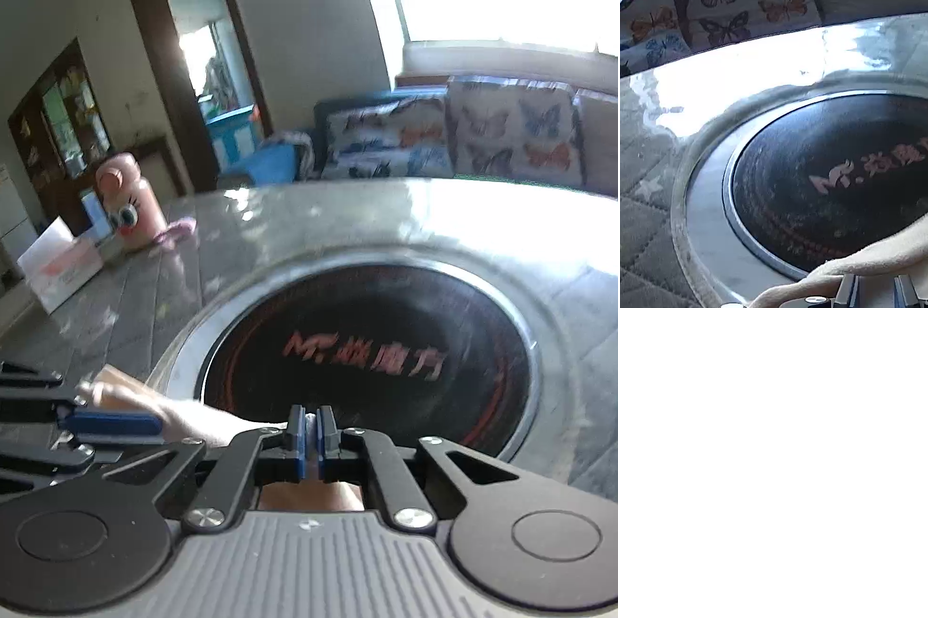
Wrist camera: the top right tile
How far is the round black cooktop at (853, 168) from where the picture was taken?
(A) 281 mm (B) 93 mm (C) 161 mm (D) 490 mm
(A)

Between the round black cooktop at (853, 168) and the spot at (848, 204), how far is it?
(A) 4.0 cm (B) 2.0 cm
(A)

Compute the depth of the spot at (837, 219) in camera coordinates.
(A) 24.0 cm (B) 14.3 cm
(A)

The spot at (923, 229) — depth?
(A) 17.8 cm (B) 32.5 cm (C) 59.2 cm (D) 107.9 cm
(A)

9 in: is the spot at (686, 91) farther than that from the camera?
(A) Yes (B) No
(A)

